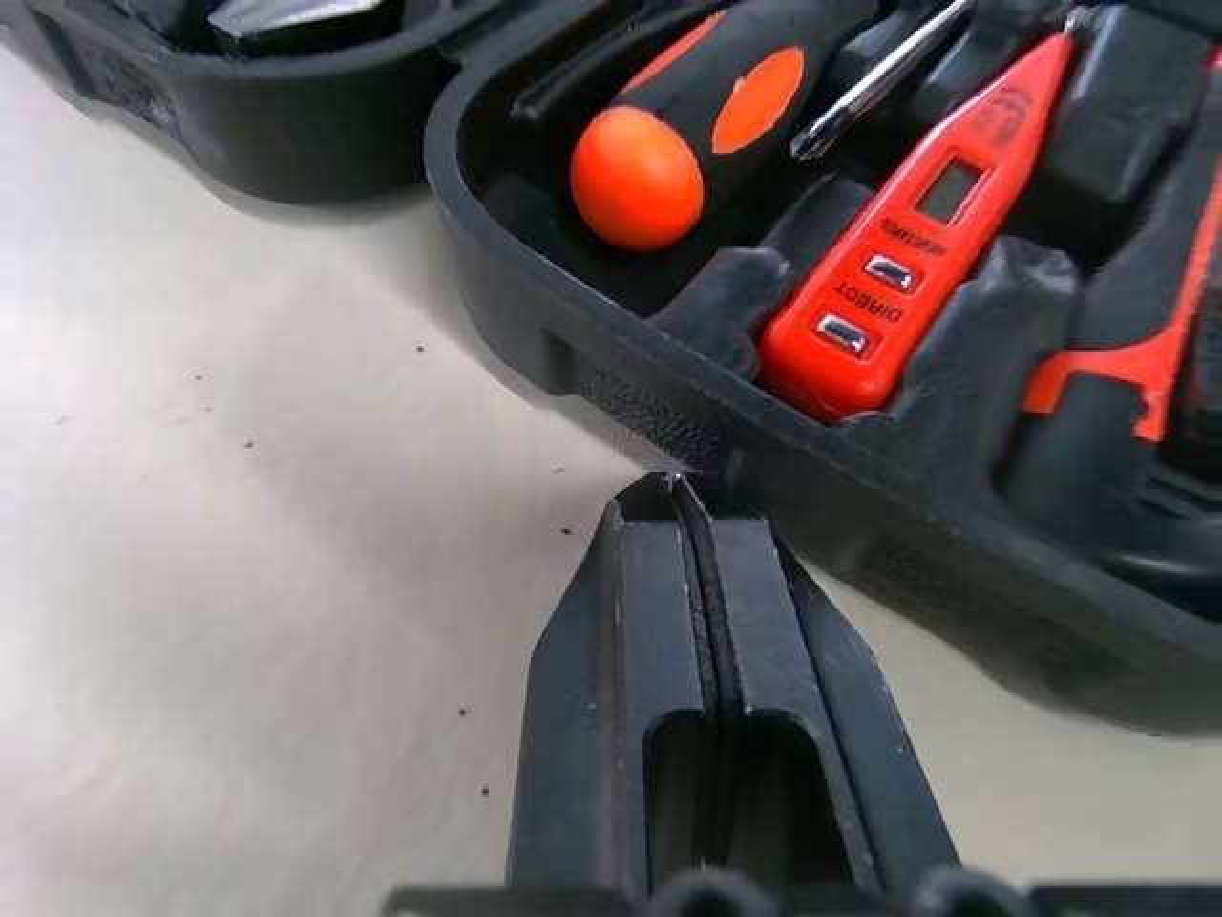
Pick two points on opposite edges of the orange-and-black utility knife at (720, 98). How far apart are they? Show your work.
True size ≈ 2.3 cm
Edge pixels: (673, 45), (768, 152)
Size in the image = sqrt((768 - 673)^2 + (152 - 45)^2) = 143 px
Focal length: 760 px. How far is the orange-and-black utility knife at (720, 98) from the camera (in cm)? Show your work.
Distance from the camera = focal length * true size / size in the image = 760 * 2.3 / 143 = 12.2 cm
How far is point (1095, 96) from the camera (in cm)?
12.8
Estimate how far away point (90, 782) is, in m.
0.084
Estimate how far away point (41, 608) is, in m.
0.093
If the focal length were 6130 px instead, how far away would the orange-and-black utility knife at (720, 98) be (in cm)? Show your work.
Distance from the camera = focal length * true size / size in the image = 6130 * 2.3 / 143 = 98.6 cm
